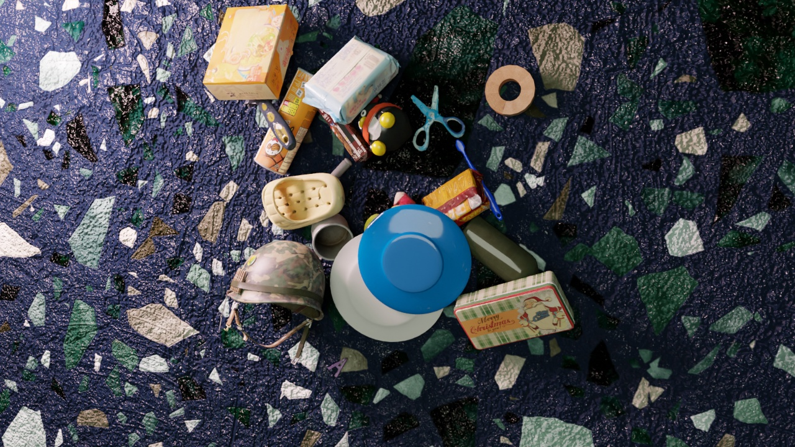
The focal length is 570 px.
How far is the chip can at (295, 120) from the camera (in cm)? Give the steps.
Edges: (312, 74), (266, 169)
Physical span parallel to the image plane ≈ 22.3 cm
Span in the image = √((312 - 266)² + (169 - 74)²) = 106 px
Depth = focal length × physical span / span in the image = 570 × 22.3 / 106 = 119.9 cm
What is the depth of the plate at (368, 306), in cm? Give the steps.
Edges: (339, 251), (427, 330)
Physical span parallel to the image plane ≈ 24.0 cm
Span in the image = √((427 - 339)² + (330 - 251)²) = 118 px
Depth = focal length × physical span / span in the image = 570 × 24.0 / 118 = 115.9 cm
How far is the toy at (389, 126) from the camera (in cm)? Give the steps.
Edges: (364, 140), (406, 114)
Physical span parallel to the image plane ≈ 10.0 cm
Span in the image = √((406 - 364)² + (140 - 114)²) = 49 px
Depth = focal length × physical span / span in the image = 570 × 10.0 / 49 = 116.3 cm
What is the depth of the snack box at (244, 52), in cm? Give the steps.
Edges: (286, 5), (218, 99)
Physical span parallel to the image plane ≈ 24.2 cm
Span in the image = √((286 - 218)² + (99 - 5)²) = 116 px
Depth = focal length × physical span / span in the image = 570 × 24.2 / 116 = 118.9 cm
